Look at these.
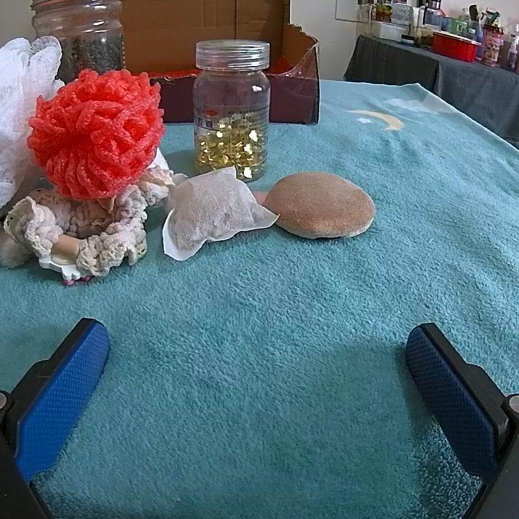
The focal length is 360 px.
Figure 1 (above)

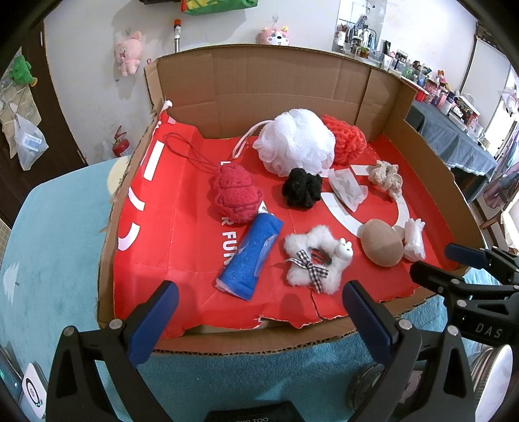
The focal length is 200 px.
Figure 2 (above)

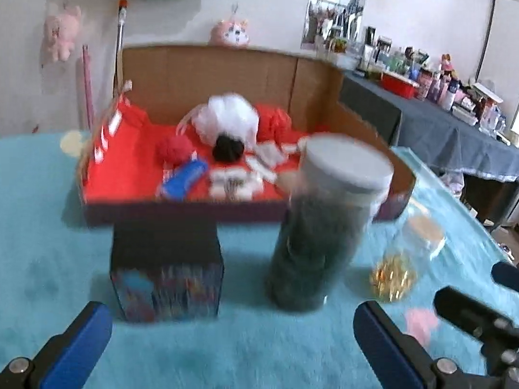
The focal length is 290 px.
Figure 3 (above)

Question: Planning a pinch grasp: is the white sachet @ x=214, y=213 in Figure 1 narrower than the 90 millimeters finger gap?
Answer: yes

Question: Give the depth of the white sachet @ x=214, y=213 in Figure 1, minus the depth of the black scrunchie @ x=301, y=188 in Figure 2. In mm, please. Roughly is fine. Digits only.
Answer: -29

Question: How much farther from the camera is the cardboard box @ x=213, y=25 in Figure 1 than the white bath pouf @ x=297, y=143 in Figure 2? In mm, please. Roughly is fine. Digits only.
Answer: 290

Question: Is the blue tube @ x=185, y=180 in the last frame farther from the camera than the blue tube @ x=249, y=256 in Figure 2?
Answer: yes

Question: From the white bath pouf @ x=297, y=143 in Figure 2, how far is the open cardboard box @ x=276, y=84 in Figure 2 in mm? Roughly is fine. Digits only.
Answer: 104

